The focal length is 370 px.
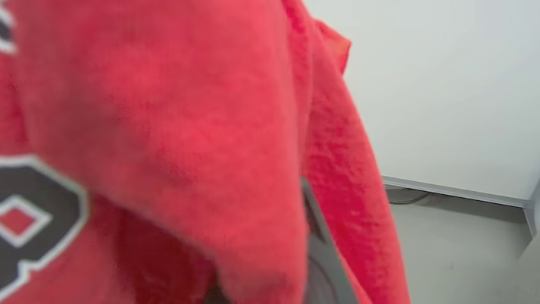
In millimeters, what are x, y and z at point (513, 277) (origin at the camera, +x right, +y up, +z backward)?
(300, -155, -434)

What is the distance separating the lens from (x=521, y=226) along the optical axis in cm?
70.8

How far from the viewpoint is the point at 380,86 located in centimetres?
63.4

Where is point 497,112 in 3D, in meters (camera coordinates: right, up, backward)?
(0.369, 0.064, -0.588)

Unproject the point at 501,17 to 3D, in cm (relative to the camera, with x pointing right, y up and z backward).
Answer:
(32.6, 19.1, -51.0)

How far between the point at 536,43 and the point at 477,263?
38.4 centimetres

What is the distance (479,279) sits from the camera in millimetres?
620

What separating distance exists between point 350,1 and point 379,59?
0.103m

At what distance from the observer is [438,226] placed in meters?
0.724

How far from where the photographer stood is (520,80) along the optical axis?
547 mm

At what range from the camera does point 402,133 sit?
0.668m

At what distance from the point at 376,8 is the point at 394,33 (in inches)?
1.92

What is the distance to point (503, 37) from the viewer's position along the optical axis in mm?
523

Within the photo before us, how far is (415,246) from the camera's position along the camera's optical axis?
687 mm

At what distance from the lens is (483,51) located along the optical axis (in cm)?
54.4
